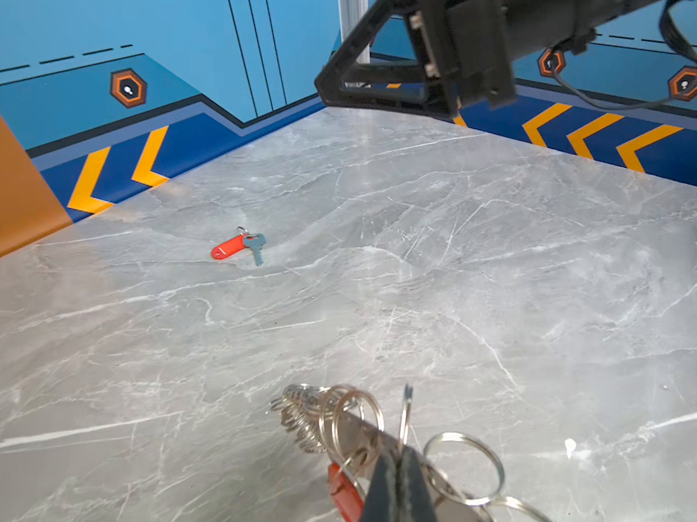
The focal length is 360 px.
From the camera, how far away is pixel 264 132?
2.352ft

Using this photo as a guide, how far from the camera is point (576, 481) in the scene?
0.727 feet

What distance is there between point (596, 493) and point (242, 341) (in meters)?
0.29

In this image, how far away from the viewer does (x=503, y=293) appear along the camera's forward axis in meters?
0.35

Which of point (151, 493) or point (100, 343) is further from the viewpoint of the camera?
point (100, 343)

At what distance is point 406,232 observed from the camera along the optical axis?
43.3 cm

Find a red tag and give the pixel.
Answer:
(345, 495)

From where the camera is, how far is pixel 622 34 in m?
0.48

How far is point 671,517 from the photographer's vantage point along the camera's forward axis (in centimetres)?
20.0

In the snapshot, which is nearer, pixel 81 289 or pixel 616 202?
pixel 81 289

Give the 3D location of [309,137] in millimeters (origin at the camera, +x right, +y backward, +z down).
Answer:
(-65, -652, -205)

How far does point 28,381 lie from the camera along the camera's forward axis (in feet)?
1.09

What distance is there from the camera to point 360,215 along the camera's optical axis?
0.47 m

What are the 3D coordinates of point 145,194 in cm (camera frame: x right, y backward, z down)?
(-27.4, -54.2, -8.6)

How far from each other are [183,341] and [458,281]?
26.7 cm

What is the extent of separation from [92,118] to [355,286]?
0.41 m

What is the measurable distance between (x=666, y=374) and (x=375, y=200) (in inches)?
14.16

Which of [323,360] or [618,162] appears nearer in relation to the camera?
[323,360]
